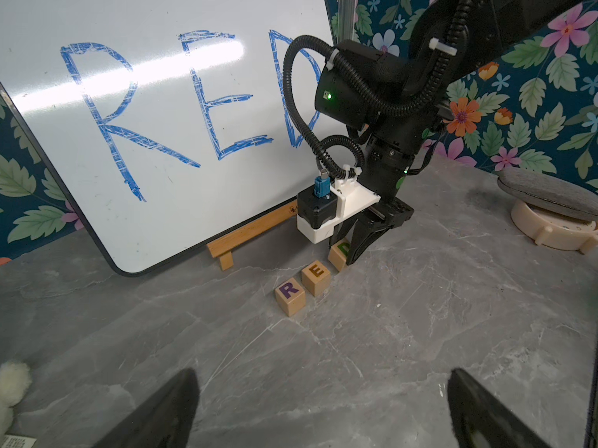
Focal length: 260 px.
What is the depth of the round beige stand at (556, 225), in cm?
44.4
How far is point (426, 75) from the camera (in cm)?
22.2
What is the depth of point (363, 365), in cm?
30.6
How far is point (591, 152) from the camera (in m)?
0.538
